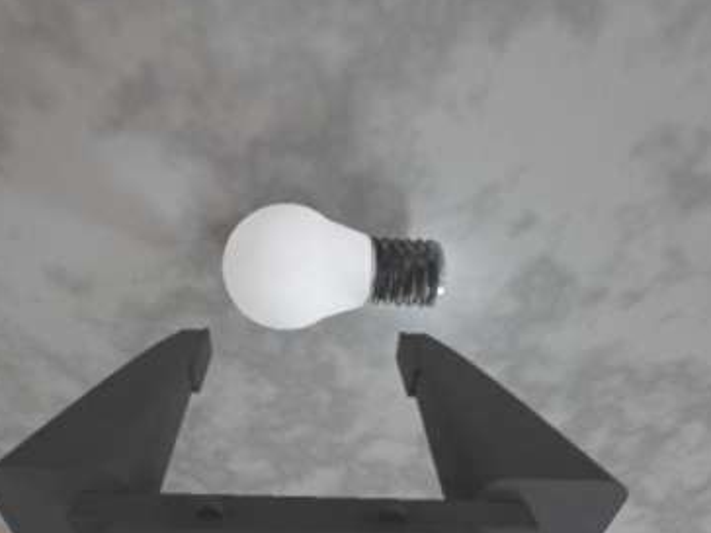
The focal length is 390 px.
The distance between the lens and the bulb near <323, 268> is 12 cm.
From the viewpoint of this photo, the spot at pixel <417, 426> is 22 cm away.
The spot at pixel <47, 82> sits 12 cm from the camera.
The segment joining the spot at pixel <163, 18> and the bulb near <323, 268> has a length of 9 cm.
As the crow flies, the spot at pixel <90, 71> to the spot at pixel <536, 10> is 15 cm.
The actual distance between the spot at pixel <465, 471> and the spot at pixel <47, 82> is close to 17 cm.
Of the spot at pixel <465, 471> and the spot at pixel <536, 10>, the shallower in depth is the spot at pixel <465, 471>.
